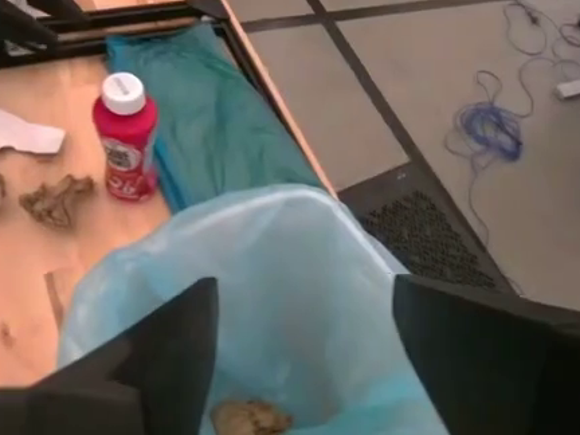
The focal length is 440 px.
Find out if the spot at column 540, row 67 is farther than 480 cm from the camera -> no
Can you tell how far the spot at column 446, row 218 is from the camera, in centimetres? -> 93.3
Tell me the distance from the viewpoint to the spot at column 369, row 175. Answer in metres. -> 1.708
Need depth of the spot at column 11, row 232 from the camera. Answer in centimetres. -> 49.9
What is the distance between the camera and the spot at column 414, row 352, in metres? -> 0.095
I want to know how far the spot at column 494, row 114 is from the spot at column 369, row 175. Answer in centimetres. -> 78.5
